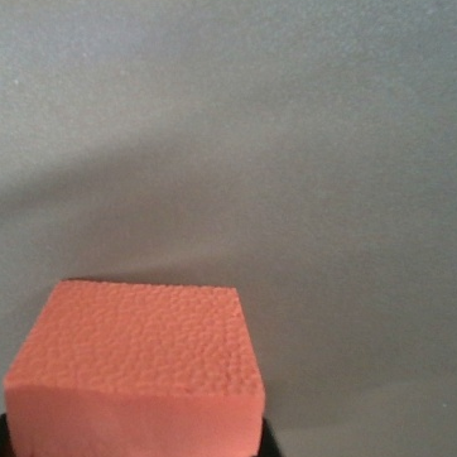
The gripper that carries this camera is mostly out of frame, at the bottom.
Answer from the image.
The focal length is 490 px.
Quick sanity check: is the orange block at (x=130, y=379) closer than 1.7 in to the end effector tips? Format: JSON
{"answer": false}
